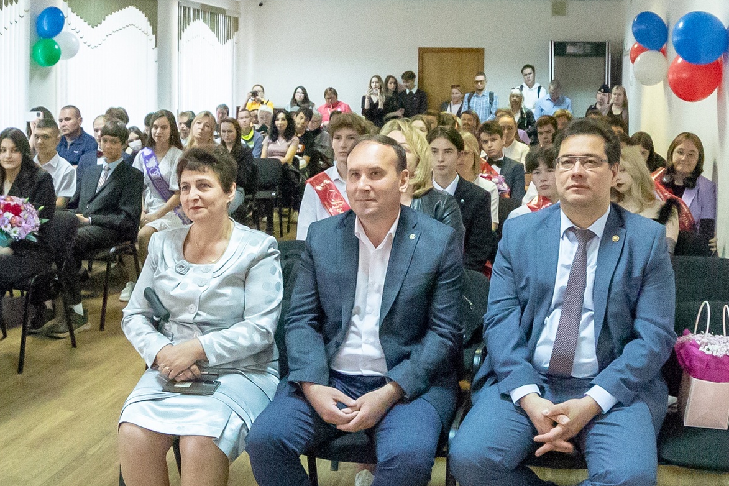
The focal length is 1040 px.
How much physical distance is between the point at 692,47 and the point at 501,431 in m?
3.64

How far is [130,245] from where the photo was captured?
684 centimetres

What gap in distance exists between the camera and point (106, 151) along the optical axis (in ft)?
22.5

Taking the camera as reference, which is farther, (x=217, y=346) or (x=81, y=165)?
(x=81, y=165)

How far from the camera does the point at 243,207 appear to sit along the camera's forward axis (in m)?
9.54

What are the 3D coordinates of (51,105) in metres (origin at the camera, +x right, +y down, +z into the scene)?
(-3.26, -1.44, 10.52)

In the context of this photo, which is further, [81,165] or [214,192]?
[81,165]

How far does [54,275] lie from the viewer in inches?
230

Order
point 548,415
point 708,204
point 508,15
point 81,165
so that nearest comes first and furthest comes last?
point 548,415
point 708,204
point 81,165
point 508,15

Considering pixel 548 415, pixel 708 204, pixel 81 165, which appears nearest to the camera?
pixel 548 415

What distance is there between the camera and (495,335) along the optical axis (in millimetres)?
3314

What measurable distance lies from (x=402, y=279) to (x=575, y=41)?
14.2 m

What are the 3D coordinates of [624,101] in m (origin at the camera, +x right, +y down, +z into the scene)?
(2.72, -1.50, 11.63)

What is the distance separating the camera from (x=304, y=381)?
10.5ft

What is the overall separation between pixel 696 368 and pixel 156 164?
4846mm

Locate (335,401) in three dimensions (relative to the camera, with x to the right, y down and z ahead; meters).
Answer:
(-0.09, 0.48, 3.15)

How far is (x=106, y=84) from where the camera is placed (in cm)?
1197

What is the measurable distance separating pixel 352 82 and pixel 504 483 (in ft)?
47.6

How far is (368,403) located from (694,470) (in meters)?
1.28

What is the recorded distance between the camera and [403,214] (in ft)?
11.1

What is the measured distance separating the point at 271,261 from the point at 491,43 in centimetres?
1398

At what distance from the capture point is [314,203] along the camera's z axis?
4.68m

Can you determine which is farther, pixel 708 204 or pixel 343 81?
pixel 343 81
